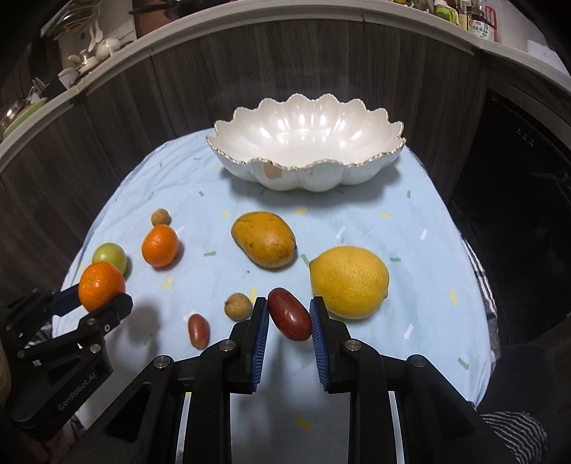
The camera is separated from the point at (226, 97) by 51 cm.
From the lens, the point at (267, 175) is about 22 cm away.
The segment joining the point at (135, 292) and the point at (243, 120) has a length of 32 cm.
